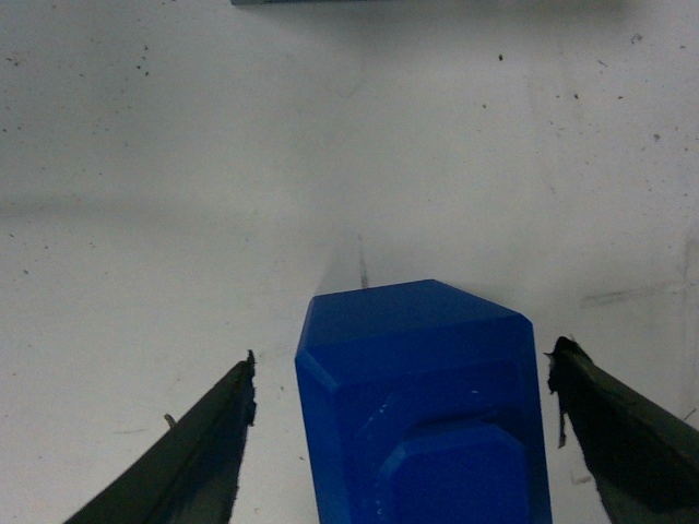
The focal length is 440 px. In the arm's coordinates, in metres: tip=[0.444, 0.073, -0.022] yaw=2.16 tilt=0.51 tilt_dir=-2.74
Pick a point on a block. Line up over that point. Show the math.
Block: at (421, 405)
Where the gripper would land: (384, 364)
Error right in the image ≈ 0.000 m
Error up in the image ≈ 0.000 m
Image right, in the arm's axes = (cos(yaw), sin(yaw)) = (cos(2.16), sin(2.16)) = (-0.556, 0.831)
Image up, in the arm's axes = (-sin(yaw), cos(yaw)) = (-0.831, -0.556)
Move = error right × image right + error up × image up = 0.000 × (-0.556, 0.831) + 0.000 × (-0.831, -0.556) = (0.000, 0.000) m
New position = tip + move = (0.444, 0.073) + (0.000, 0.000) = (0.444, 0.073) m
Length of the move = √(0.000² + 0.000²) = 0.000 m
Lined up before the move (within 0.02 m)? 0.000 < 0.02, so yes
